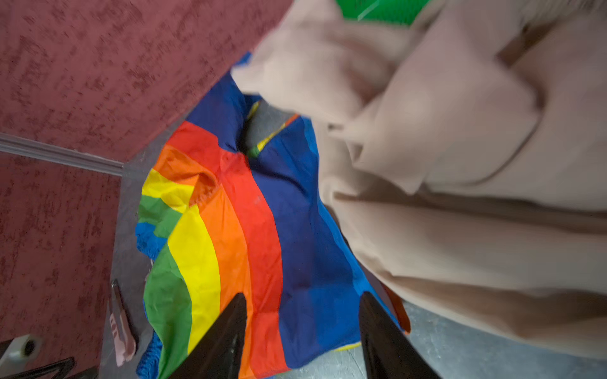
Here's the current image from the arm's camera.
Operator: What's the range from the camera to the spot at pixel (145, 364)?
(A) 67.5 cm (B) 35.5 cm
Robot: (B) 35.5 cm
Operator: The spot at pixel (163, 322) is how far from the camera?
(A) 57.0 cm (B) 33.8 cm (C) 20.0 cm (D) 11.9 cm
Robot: (B) 33.8 cm
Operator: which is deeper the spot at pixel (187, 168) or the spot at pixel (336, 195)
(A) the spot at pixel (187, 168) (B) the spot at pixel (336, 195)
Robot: (A) the spot at pixel (187, 168)
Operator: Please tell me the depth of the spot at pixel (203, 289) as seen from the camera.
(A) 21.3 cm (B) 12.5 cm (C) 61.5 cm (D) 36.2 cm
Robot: (D) 36.2 cm
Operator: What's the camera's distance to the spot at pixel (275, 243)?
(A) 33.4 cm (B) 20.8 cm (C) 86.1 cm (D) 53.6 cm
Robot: (A) 33.4 cm
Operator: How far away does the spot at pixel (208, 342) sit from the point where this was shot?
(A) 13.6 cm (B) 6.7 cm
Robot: (B) 6.7 cm
